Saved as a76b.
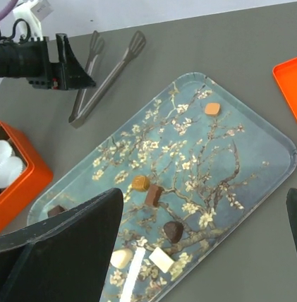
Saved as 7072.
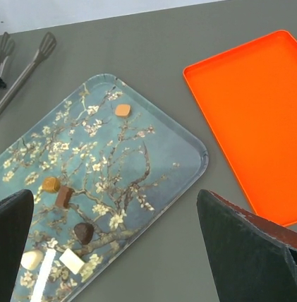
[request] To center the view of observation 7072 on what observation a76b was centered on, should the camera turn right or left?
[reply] left
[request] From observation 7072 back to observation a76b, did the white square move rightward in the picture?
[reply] yes
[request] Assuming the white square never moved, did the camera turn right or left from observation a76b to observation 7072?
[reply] right
